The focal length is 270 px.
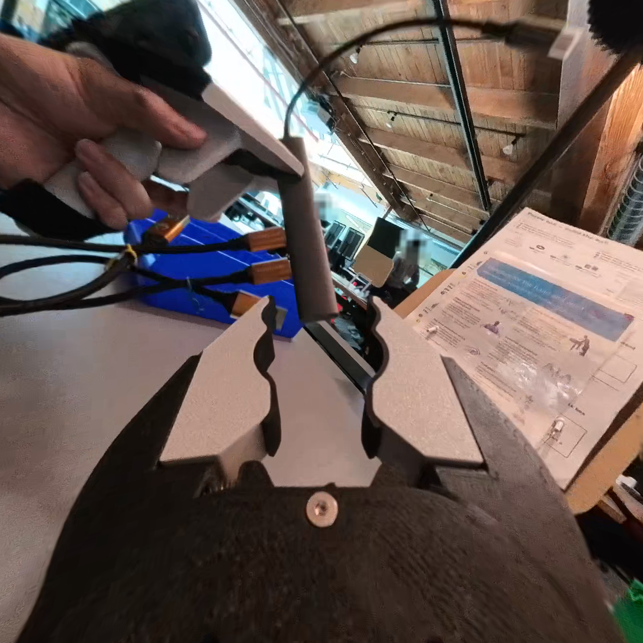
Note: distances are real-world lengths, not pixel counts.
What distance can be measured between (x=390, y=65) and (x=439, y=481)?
5424mm

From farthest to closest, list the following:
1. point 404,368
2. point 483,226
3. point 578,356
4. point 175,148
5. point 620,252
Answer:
point 483,226 > point 620,252 > point 578,356 > point 175,148 > point 404,368

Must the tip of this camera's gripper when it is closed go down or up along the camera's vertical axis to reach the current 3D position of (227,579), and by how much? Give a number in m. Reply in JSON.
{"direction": "down", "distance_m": 0.054}

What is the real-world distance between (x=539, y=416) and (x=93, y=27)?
21.09 inches

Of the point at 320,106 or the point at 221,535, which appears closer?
the point at 221,535

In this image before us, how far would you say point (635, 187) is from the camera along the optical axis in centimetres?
217.6

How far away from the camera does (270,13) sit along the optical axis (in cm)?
407.5

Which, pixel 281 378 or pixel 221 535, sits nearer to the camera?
pixel 221 535

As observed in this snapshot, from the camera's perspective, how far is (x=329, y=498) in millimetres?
52

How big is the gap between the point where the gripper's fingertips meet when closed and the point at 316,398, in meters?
0.273

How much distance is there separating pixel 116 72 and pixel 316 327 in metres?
0.590

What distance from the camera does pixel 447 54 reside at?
2599mm

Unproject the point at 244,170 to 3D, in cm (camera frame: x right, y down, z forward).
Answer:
(-5.1, -10.0, 18.0)

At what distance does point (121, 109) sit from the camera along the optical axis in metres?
0.142

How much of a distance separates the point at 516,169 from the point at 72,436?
5372 millimetres

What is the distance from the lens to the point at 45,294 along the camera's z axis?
0.252 meters

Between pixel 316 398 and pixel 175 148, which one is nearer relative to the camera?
pixel 175 148

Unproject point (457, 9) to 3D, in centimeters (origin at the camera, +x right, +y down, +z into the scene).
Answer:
(127.9, -292.8, 253.5)

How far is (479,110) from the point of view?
3.239 metres

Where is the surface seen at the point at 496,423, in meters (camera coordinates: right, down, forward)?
(0.045, 0.026, 0.070)

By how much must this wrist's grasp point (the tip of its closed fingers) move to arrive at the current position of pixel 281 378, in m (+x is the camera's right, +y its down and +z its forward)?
(-0.057, 0.095, 0.228)

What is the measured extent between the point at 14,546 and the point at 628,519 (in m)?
1.904

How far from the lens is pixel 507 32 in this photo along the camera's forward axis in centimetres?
100.6

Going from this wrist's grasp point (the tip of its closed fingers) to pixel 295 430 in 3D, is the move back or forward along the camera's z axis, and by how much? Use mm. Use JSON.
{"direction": "forward", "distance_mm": 152}

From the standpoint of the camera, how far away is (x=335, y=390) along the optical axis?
454 mm

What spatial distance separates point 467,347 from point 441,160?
18.014 ft

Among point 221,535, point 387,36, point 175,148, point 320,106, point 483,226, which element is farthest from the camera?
point 320,106
